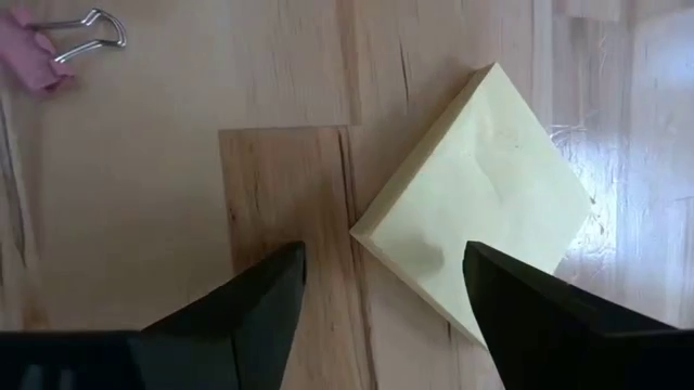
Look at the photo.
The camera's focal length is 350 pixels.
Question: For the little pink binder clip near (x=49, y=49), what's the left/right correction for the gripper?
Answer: left by 7.7 cm

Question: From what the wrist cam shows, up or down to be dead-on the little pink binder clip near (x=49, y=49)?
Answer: up

